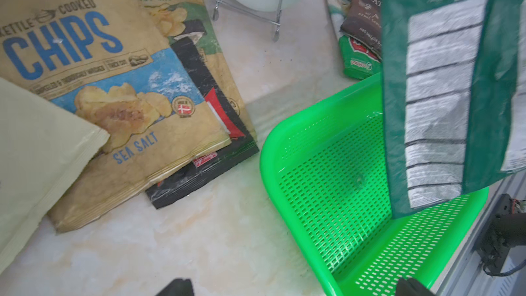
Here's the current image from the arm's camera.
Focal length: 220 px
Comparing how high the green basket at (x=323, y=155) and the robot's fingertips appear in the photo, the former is higher.
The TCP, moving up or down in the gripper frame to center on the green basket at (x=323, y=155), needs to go 0.08 metres down.
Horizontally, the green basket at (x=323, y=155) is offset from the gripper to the right.
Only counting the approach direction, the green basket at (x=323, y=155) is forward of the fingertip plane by 0.28 metres.
